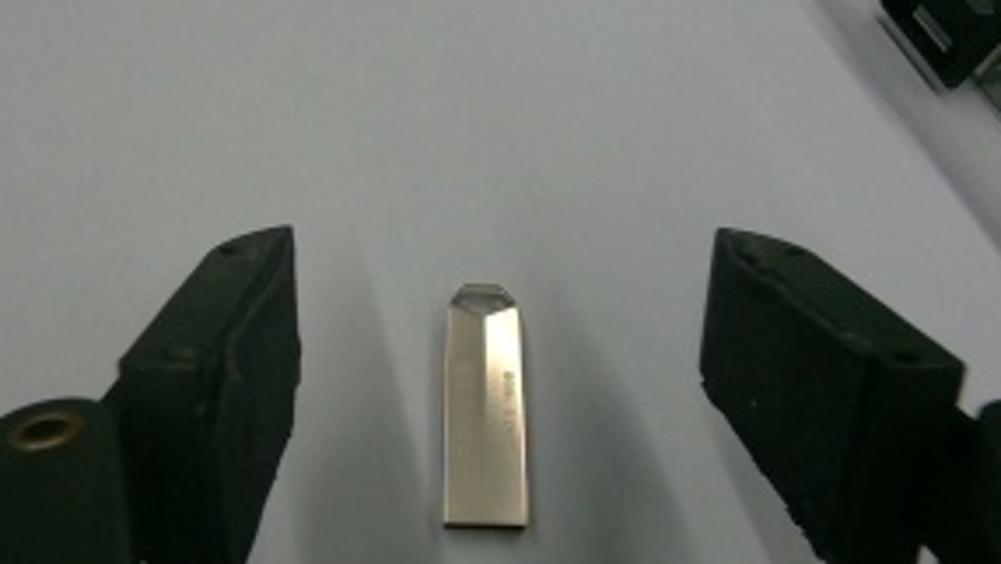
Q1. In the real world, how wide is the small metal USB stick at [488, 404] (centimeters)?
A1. 1.2 cm

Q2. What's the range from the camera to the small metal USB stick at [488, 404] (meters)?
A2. 0.118 m

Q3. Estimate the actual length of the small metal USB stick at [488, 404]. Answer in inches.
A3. 1.5 in

